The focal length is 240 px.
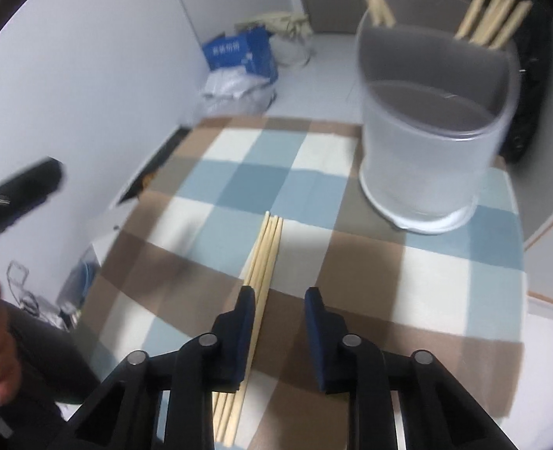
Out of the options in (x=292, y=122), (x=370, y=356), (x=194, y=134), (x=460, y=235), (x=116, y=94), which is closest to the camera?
(x=370, y=356)

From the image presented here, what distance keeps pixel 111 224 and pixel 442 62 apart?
949mm

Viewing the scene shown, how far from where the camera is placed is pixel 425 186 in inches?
5.08

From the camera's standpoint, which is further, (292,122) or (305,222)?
(292,122)

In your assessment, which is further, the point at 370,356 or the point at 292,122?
the point at 292,122

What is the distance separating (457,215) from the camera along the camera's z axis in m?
0.146

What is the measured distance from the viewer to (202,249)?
20.5cm

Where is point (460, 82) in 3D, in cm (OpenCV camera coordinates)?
(11.3, -9.0, 9.6)

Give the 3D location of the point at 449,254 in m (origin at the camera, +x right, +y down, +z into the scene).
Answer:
(0.133, 0.022, 0.149)

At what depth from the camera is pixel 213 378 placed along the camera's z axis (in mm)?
64

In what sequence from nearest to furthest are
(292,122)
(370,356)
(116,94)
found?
(370,356) < (292,122) < (116,94)

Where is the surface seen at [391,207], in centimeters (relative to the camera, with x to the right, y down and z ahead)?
(8.7, -1.4, 16.7)

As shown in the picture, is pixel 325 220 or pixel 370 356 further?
pixel 325 220

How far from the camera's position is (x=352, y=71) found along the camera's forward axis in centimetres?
110.7

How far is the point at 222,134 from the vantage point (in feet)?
0.968

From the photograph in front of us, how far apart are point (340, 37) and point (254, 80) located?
4.167 ft

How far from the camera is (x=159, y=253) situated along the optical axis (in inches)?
8.37

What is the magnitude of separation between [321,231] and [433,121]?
0.390 feet

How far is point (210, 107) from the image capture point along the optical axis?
36.86 inches

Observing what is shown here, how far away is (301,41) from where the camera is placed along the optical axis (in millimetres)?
1108

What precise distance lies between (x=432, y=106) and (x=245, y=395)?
0.210 metres

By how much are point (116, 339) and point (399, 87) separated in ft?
0.970

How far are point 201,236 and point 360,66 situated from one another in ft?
0.608
